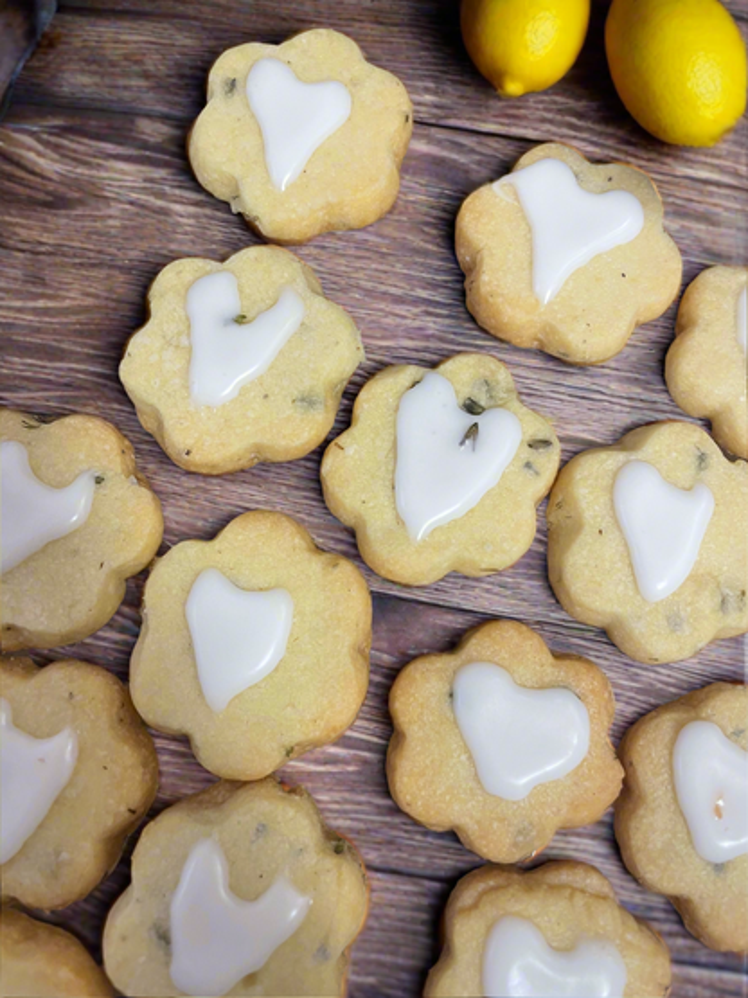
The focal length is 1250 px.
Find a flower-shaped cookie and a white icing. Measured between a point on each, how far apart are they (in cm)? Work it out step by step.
Flower-shaped cookie: pixel (240, 360), depth ≈ 30.9 cm
White icing: pixel (446, 455), depth ≈ 31.0 cm
Difference across the image ≈ 5.6 cm
Depth difference = 31.0 - 30.9 = 0.1 cm
Straight-line distance = √(difference across the image² + depth difference²) = √(5.6² + 0.1²) = 5.6 cm
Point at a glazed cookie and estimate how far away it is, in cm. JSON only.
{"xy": [252, 644], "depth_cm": 30.0}
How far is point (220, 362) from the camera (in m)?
0.31
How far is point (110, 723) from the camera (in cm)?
30.1
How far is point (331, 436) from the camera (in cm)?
32.2
